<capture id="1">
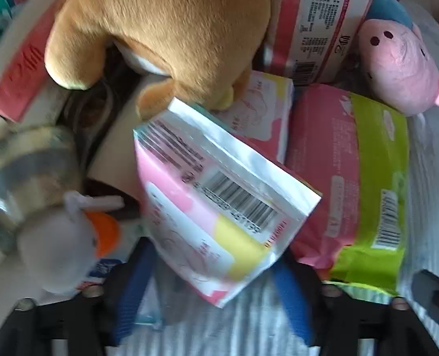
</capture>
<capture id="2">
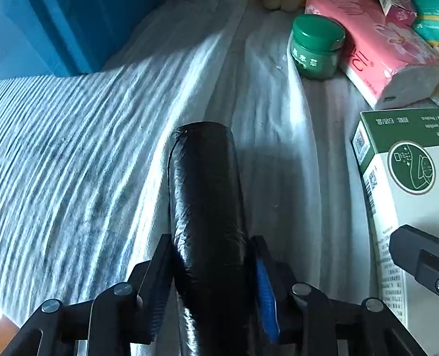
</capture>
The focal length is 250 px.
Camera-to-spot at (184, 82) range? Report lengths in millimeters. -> 183
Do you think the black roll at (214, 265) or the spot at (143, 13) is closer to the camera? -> black roll at (214, 265)
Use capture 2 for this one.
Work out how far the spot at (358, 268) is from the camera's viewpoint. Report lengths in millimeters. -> 113
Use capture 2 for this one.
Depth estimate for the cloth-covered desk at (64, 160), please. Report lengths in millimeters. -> 160
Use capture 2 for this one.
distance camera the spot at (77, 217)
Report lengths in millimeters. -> 140
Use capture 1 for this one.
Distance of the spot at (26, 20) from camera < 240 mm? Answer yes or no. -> yes
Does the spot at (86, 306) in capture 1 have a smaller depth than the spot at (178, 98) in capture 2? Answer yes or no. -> yes
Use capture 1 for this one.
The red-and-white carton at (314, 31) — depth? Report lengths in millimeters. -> 154
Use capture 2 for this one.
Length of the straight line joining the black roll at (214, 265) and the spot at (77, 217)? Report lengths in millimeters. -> 99
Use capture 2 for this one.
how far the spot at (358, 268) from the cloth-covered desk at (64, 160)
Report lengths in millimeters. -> 205
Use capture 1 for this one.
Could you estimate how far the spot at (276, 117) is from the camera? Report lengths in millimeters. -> 150
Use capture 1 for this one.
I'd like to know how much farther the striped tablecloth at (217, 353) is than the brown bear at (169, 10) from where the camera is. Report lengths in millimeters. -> 51
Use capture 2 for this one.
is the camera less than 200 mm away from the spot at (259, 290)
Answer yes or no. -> yes
